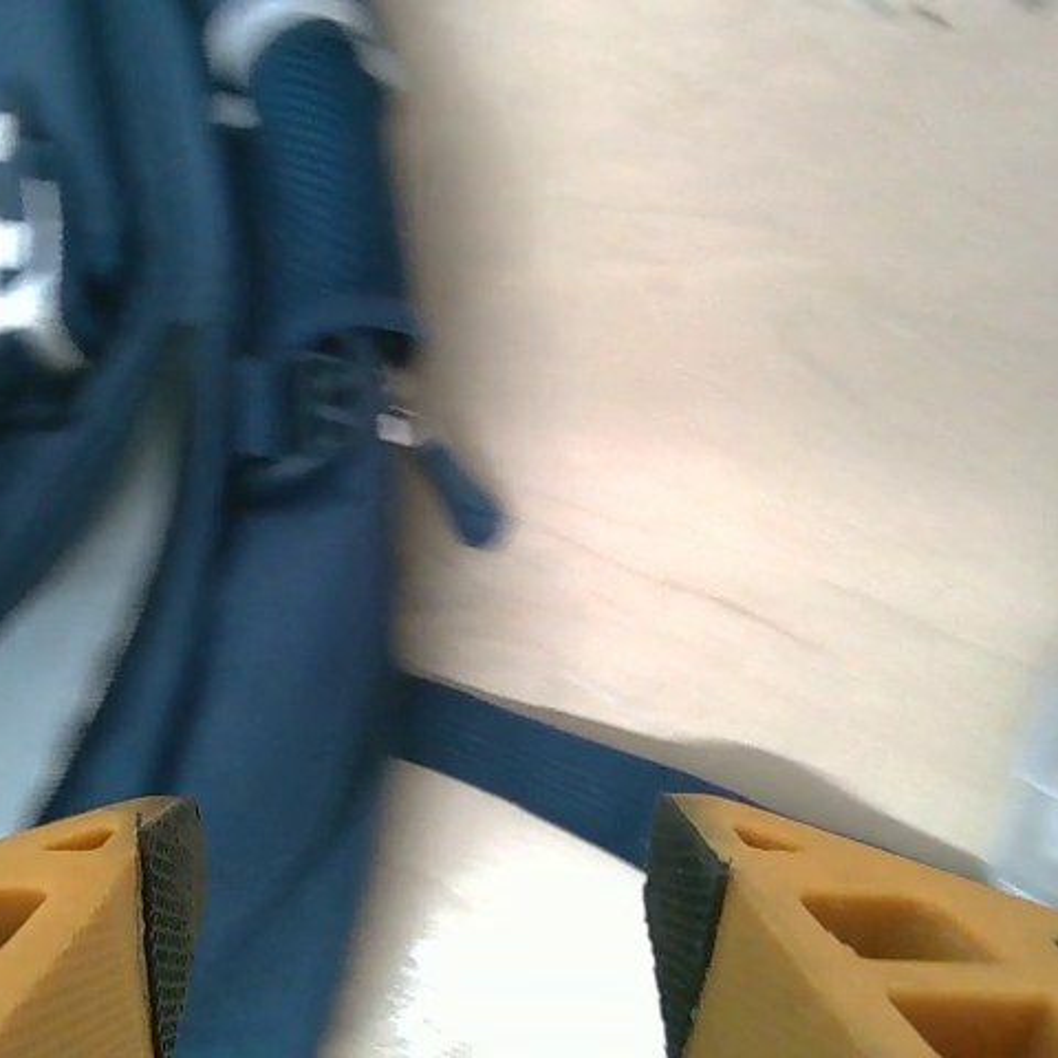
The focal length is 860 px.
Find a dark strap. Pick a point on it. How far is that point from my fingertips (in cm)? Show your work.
Where the fingertips would meet: pixel (435, 854), depth ≈ 9.4 cm
Dark strap: pixel (556, 772), depth ≈ 21.4 cm
Ahead = object depth - fingertip depth = 21.4 - 9.4 = 12.0 cm
Right of the fingertips ≈ 3.1 cm
Down from the fingertips ≈ 2.6 cm
Total distance = √(ahead² + right² + down²) = √(12.0² + 3.1² + 2.6²) = 12.7 cm
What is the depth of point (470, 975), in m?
0.223
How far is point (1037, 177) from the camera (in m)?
0.172
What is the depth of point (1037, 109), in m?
0.173
